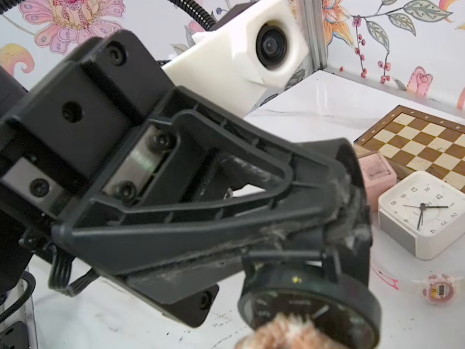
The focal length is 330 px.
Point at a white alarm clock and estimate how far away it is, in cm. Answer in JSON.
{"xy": [423, 209], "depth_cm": 41.2}
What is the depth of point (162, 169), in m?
0.110
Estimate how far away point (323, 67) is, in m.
0.871
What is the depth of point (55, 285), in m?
0.129
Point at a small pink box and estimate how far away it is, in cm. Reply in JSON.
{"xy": [380, 178], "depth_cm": 44.1}
